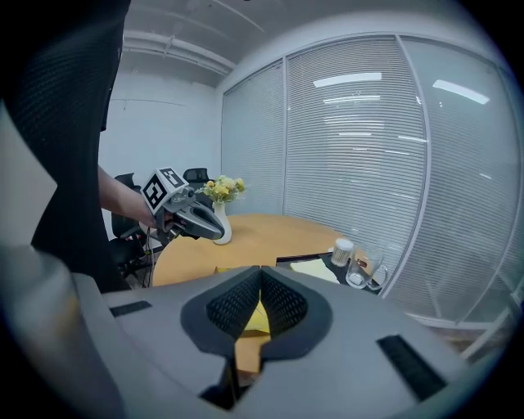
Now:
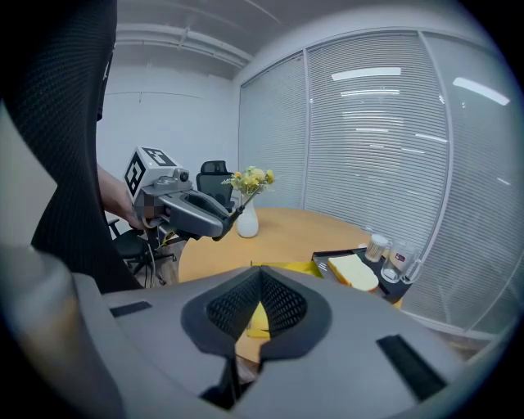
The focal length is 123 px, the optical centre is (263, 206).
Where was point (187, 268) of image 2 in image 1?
[162, 275]
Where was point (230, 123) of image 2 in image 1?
[213, 130]
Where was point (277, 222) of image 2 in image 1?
[254, 228]
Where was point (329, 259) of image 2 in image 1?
[291, 265]
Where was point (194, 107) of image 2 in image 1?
[178, 115]
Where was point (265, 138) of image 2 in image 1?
[246, 145]
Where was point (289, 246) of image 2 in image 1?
[261, 252]
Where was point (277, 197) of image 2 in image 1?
[259, 203]
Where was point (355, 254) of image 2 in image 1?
[320, 259]
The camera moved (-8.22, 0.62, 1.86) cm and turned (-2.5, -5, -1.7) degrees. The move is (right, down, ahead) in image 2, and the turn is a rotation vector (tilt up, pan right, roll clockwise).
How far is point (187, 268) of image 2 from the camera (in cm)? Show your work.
Match in image 1: (162, 275)
Lens distortion: too large to triangulate
Depth by eye ≈ 35.3 cm
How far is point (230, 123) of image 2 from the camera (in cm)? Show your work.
Match in image 1: (213, 130)
Lens distortion: too large to triangulate
Depth by eye ≈ 165.2 cm
